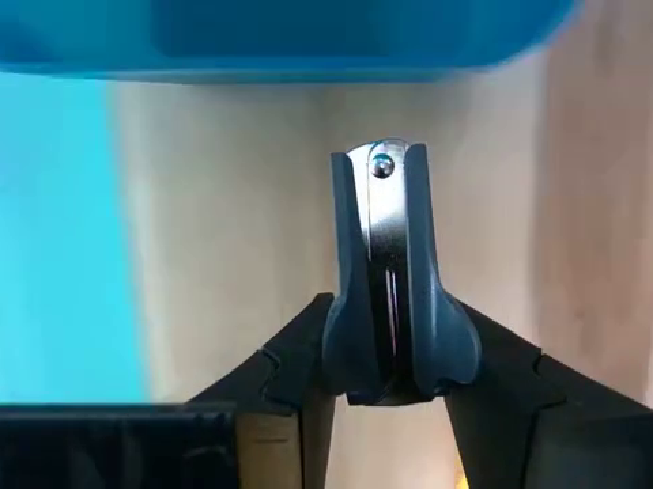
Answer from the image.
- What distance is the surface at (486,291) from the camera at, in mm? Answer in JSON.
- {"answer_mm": 152}
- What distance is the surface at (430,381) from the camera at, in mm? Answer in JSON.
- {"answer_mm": 83}
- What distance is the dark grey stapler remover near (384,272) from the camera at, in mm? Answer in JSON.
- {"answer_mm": 85}
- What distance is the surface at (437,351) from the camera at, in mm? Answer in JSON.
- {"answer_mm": 82}
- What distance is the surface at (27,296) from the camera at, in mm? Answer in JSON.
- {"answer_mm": 183}
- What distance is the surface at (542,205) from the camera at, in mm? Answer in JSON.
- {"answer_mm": 143}
